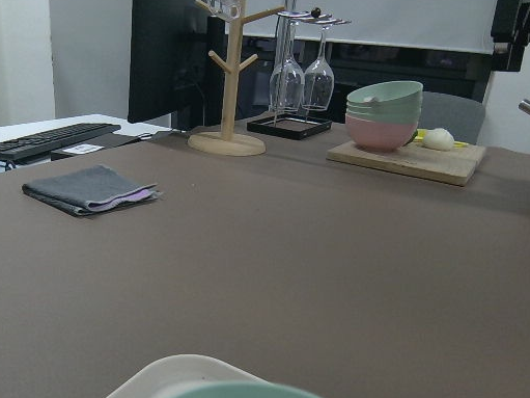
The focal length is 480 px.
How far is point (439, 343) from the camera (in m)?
0.358
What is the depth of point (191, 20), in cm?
100.1
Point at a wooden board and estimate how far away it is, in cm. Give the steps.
Position in the image: (453, 166)
Opposite edges: (334, 160), (477, 165)
Span in pixels = √((477 - 334)² + (165 - 160)²) = 143 px
Real span ≈ 25.0 cm
Distance from the camera = focal length × real span / span in pixels = 480 × 25.0 / 143 = 83.9 cm
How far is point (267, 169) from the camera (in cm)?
78.2
